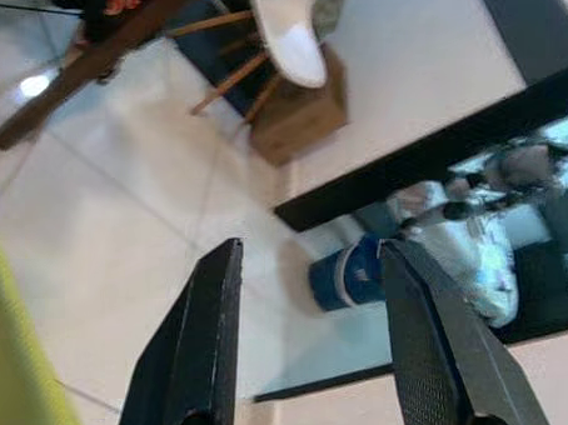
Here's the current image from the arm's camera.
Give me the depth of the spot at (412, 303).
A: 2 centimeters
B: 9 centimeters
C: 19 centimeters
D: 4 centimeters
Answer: B
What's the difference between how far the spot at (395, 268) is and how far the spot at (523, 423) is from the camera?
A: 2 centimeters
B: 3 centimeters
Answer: B
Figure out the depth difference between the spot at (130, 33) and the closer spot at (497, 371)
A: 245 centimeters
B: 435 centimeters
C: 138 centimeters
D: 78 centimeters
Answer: D
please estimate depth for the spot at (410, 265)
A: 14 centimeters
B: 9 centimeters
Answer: B
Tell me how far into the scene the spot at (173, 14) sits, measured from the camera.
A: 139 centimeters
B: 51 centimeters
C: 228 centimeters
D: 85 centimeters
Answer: D
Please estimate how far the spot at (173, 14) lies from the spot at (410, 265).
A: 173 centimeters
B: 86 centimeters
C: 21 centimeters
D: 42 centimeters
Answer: B
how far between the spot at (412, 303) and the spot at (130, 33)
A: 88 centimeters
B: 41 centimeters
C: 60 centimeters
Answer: A
